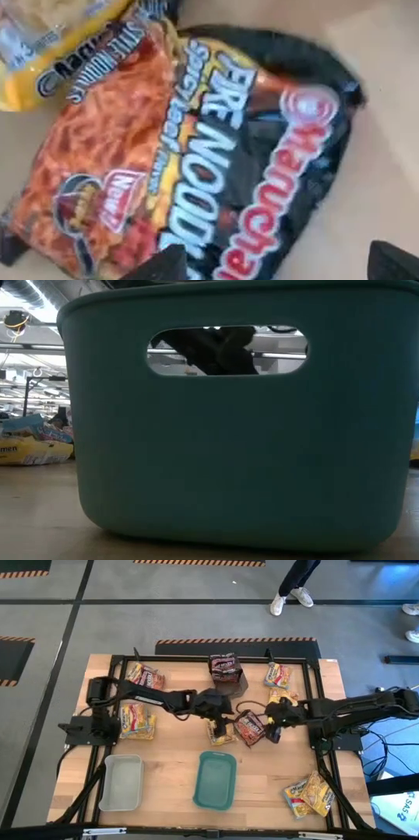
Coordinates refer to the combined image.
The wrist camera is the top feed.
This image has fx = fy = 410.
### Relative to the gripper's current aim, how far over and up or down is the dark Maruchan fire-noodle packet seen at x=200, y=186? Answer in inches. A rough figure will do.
left: 1 inch, then up: 0 inches

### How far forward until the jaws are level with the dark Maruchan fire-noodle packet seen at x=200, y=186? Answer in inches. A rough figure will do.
~2 inches

